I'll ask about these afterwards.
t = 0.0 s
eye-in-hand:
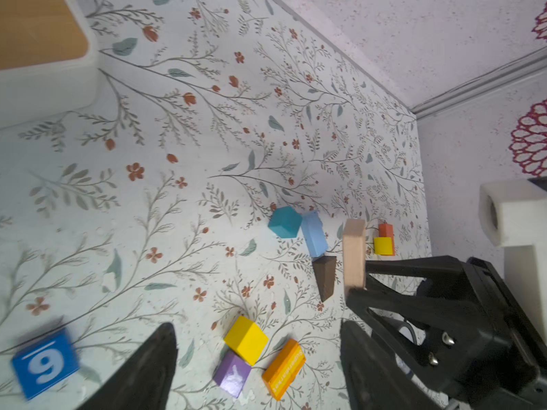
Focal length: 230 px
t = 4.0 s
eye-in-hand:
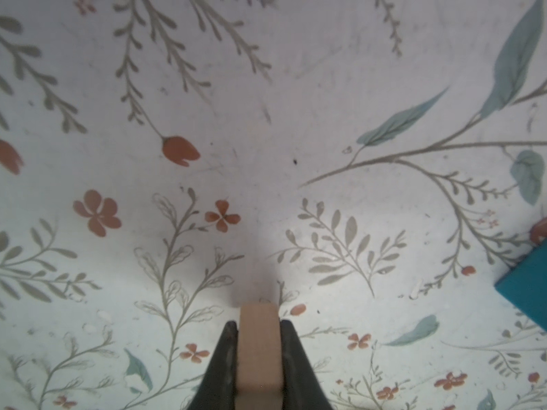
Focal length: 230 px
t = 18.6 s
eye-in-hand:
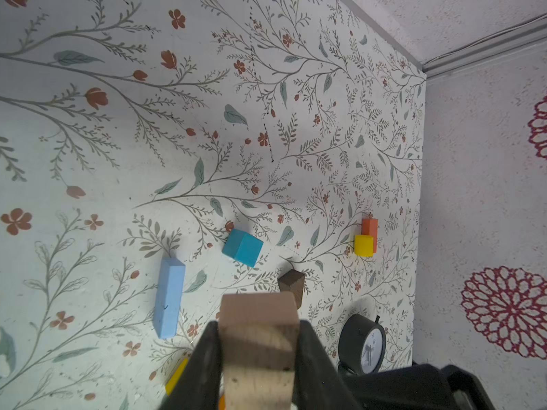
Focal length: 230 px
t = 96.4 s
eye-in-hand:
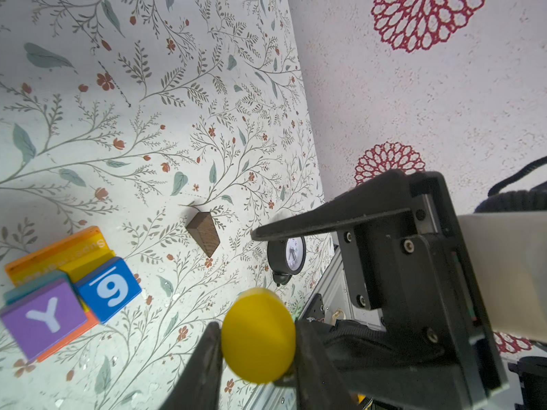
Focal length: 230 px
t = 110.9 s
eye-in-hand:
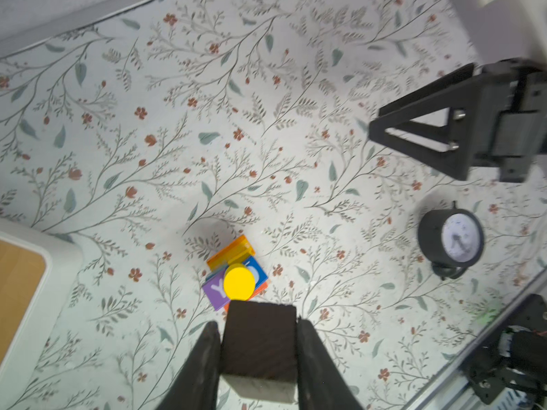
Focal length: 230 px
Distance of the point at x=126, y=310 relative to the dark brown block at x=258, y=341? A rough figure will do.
29 cm
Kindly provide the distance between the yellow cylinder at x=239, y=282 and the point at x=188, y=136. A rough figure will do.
22 cm
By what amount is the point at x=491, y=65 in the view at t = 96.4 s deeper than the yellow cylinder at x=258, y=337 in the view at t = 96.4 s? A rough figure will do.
38 cm
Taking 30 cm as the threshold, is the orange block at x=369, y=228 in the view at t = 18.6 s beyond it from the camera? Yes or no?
yes
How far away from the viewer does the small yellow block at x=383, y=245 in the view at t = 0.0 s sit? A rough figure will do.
46 cm
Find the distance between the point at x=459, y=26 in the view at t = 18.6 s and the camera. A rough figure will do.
50 cm
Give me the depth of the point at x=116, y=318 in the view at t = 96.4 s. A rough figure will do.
23 cm
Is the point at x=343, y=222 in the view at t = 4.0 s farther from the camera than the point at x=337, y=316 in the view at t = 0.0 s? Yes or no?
no
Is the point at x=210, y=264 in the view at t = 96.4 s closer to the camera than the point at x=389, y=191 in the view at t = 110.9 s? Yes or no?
yes
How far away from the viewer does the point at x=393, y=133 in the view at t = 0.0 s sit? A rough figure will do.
60 cm
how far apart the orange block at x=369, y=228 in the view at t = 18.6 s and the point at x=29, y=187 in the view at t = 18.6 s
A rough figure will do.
45 cm
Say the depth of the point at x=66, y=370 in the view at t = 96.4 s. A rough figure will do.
20 cm
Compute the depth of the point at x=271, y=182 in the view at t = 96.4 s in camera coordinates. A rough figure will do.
47 cm
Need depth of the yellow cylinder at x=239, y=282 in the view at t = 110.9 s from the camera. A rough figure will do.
22 cm
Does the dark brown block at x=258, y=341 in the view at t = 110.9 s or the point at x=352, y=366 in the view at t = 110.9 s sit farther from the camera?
the point at x=352, y=366 in the view at t = 110.9 s
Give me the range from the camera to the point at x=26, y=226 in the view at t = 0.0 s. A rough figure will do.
17 cm
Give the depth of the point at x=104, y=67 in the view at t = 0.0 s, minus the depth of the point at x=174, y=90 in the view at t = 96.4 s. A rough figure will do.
-8 cm
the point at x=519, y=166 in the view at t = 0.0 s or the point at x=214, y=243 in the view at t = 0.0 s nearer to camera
the point at x=214, y=243 in the view at t = 0.0 s
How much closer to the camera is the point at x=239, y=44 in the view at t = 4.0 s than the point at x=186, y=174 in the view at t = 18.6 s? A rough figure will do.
17 cm
